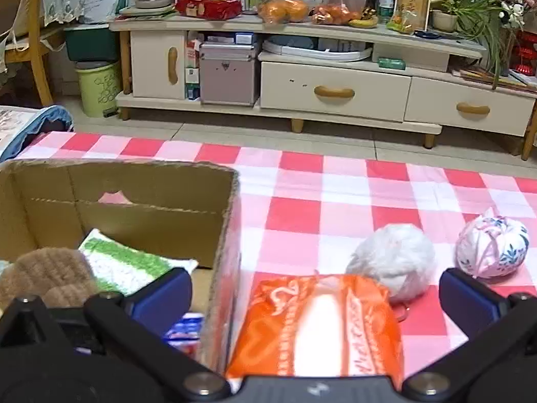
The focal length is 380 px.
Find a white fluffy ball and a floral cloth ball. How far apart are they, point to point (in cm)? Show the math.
White fluffy ball: at (394, 258), depth ≈ 26.5 cm
Floral cloth ball: at (491, 246), depth ≈ 29.1 cm
Offset in the image plane ≈ 9.0 cm
Depth offset = 29.1 - 26.5 = 2.6 cm
Distance = √(offset in the image plane² + depth offset²) = √(9.0² + 2.6²) = 9.4 cm
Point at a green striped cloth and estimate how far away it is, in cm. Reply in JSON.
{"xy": [130, 263], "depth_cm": 22.9}
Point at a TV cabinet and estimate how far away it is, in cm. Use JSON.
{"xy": [330, 79], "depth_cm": 123.7}
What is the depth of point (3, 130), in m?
0.458
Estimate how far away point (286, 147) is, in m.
1.286
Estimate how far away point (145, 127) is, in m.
1.336
